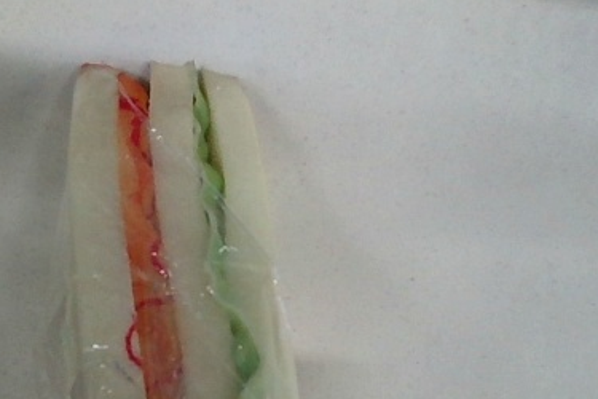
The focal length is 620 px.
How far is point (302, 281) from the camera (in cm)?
20.3
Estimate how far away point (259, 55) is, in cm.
18.2
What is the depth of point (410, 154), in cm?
19.3
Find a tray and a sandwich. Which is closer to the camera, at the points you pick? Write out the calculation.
Tray: at (485, 160), depth ~ 19.6 cm
Sandwich: at (174, 351), depth ~ 12.9 cm
Compare the depths: 12.9 < 19.6
Answer: sandwich
